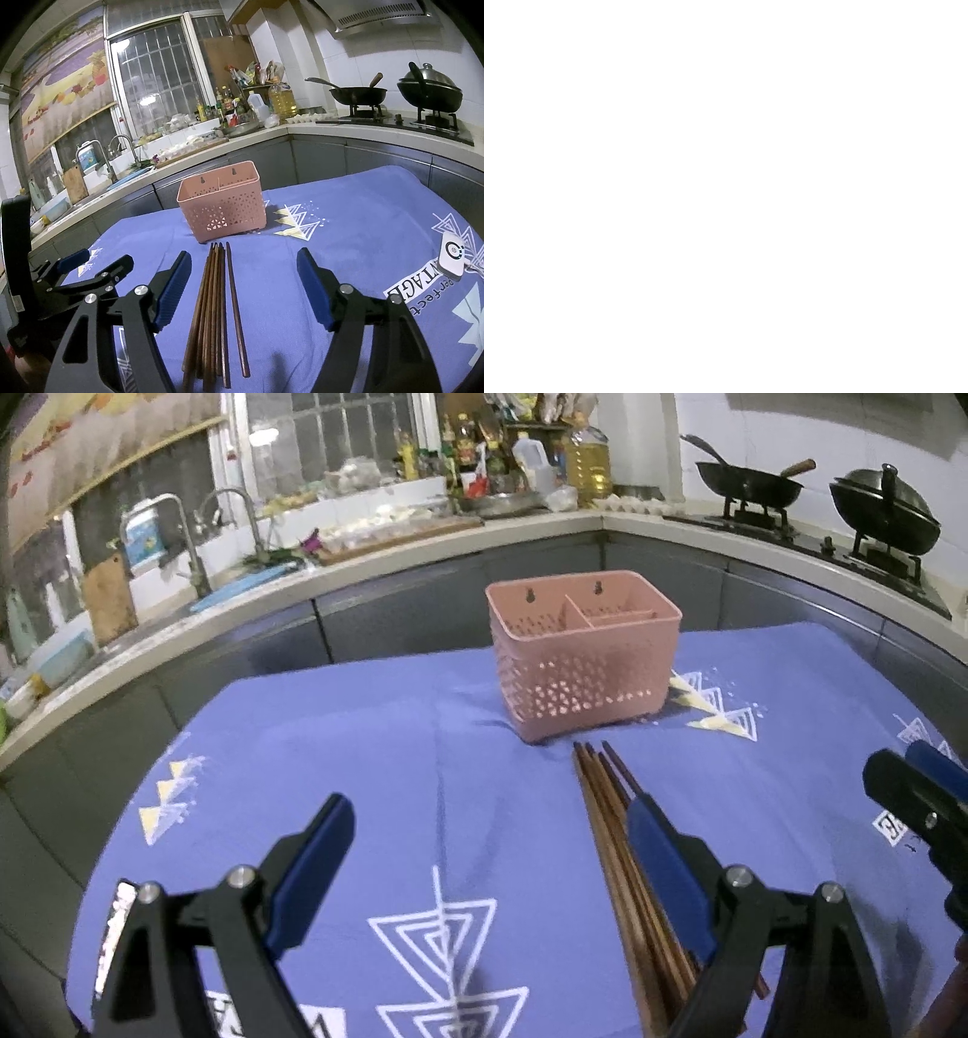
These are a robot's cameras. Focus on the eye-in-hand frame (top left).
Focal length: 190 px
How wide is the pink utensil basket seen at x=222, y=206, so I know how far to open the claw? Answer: Approx. 15.6cm.
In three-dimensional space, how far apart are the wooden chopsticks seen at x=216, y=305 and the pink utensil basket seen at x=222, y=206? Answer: Approx. 18.1cm.
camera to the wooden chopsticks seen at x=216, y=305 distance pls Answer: Approx. 23.4cm.
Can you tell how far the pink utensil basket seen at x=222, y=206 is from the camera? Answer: Approx. 34.7cm.
